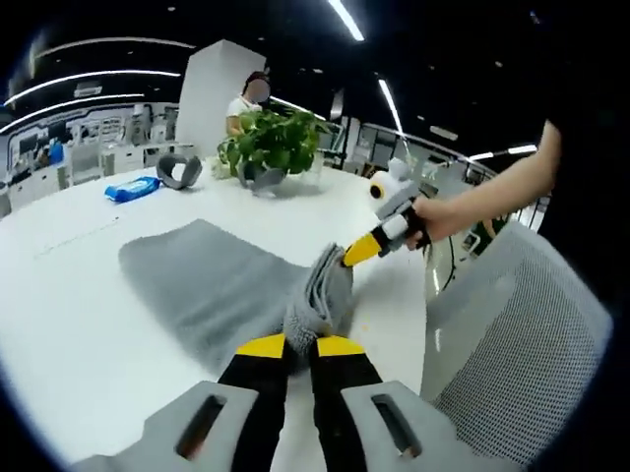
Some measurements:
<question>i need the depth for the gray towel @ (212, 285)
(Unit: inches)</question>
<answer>9.2 in.</answer>
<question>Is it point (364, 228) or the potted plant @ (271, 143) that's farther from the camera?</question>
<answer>The potted plant @ (271, 143).</answer>
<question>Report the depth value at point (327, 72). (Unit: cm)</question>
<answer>316.0 cm.</answer>
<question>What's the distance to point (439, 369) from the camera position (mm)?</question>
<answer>181 mm.</answer>
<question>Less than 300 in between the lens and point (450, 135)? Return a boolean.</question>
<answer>True</answer>
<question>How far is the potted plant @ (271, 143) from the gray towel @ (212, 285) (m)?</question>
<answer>0.533 m.</answer>
